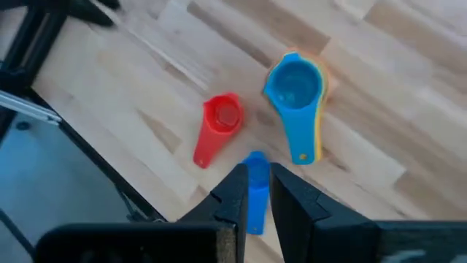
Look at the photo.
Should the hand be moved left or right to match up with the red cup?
Left.
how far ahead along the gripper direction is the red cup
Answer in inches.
Roughly 10.6 in.
